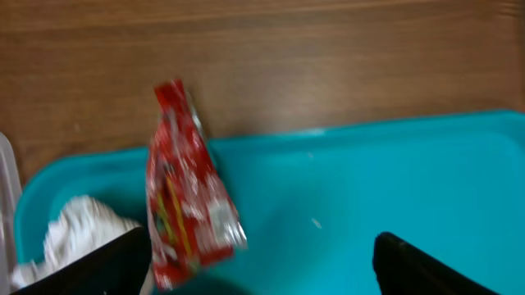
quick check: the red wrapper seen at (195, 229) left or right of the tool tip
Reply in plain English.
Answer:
Measured against the claw, the red wrapper seen at (195, 229) lies left.
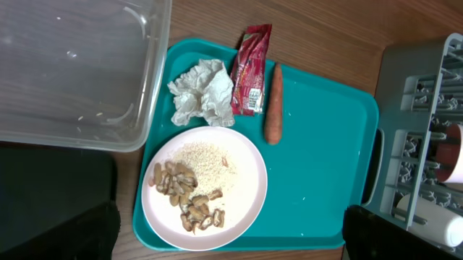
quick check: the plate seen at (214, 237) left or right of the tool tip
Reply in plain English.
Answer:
Measured against the claw, the plate seen at (214, 237) lies left.
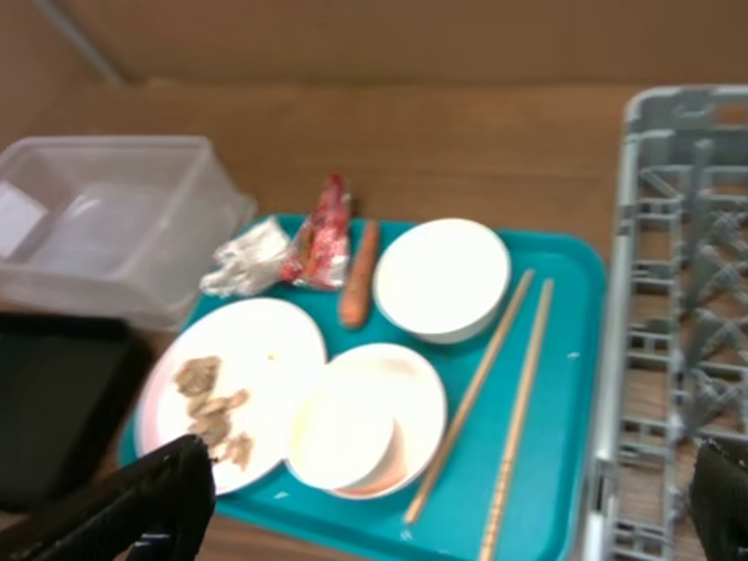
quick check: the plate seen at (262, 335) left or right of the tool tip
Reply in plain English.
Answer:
Measured against the claw, the plate seen at (262, 335) lies left.
